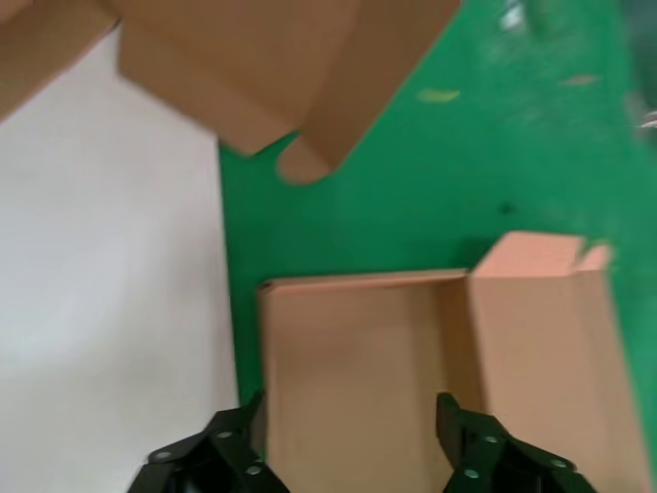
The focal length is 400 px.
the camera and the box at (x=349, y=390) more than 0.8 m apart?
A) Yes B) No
B
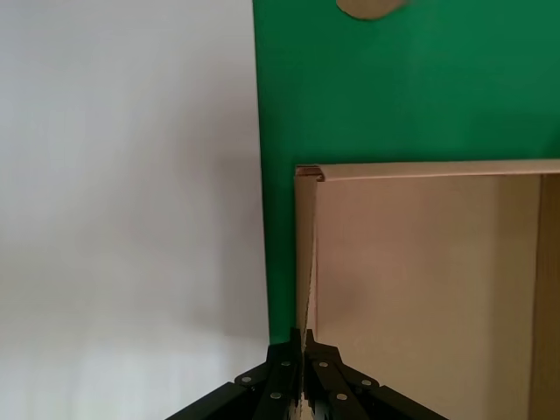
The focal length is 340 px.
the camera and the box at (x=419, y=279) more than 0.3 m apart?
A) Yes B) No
B
